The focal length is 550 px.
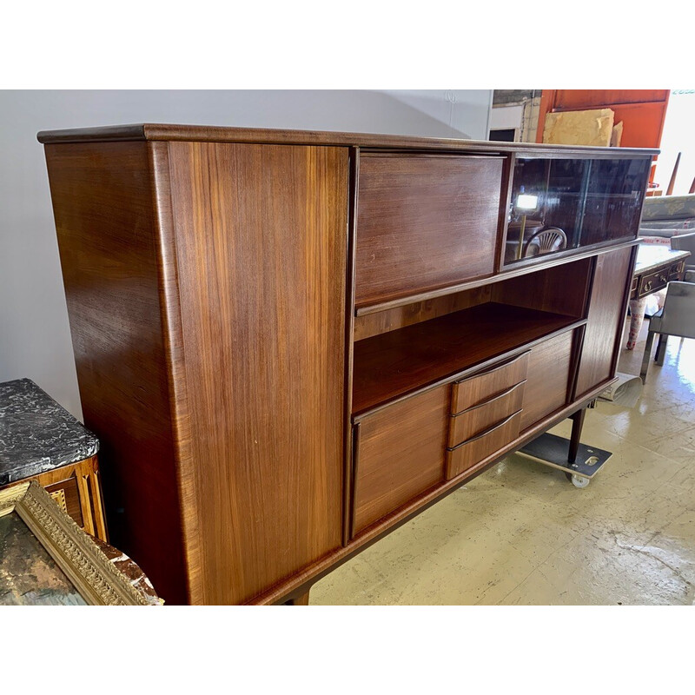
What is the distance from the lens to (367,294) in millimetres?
1107

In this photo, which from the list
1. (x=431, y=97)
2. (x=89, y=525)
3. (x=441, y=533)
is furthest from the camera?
(x=431, y=97)

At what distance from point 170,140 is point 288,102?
51.9 inches

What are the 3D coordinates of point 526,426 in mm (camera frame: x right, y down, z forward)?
(605, 269, 1859)

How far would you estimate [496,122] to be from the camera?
7.14 meters

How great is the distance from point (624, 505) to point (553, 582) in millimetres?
612

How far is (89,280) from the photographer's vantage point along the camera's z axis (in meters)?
1.03

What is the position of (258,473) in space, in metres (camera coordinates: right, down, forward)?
(-0.16, 0.23, 1.01)

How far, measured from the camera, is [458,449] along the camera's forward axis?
1.52 meters

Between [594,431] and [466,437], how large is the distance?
146 cm

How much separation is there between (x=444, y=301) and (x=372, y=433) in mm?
905

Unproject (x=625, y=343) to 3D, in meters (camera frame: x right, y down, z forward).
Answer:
(2.00, -0.03, 3.95)

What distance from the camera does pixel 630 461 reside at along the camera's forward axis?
2422 mm

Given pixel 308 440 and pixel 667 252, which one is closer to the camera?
pixel 308 440

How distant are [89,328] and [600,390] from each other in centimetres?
194

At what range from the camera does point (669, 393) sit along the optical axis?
10.4 feet

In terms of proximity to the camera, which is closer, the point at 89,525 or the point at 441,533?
the point at 89,525

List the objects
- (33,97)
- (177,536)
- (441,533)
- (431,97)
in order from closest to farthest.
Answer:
(177,536) → (33,97) → (441,533) → (431,97)

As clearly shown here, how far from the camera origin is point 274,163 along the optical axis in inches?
34.7

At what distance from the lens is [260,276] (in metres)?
0.91

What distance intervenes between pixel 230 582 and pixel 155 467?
0.27 meters

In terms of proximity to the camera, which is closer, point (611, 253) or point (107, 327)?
point (107, 327)

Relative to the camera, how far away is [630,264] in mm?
2137
